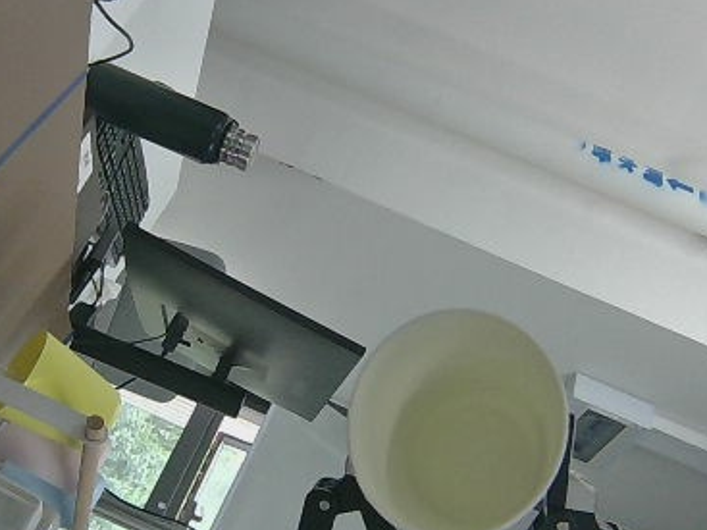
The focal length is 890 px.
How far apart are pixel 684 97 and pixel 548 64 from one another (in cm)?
40.6

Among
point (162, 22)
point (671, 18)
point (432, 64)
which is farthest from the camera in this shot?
point (432, 64)

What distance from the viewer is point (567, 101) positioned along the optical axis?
290.1cm

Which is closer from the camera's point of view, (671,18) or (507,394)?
(507,394)

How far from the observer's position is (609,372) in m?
2.663

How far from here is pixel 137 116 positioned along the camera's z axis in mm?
1093

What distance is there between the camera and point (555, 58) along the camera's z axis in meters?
2.826

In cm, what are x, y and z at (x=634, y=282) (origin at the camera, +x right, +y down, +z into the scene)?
(76.4, 5.0, 254.9)

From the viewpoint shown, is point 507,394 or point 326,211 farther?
point 326,211

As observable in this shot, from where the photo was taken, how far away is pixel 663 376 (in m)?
2.609

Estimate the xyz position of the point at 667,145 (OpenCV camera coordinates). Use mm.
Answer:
(963, -366, 2907)

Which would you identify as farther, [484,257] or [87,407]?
[484,257]

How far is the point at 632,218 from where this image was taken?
2705 millimetres

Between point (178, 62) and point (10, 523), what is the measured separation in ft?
3.199

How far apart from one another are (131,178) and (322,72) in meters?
1.405

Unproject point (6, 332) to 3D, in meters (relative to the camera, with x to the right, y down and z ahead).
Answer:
(-0.347, 0.067, 0.865)

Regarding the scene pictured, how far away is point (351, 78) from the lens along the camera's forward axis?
2685 millimetres

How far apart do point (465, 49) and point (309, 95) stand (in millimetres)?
551

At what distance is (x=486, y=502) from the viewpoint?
13.46 inches

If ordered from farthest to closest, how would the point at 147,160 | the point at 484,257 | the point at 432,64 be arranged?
the point at 432,64
the point at 484,257
the point at 147,160

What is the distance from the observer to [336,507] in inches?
15.15

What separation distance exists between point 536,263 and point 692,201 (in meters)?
0.478

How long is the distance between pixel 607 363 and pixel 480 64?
3.288 feet
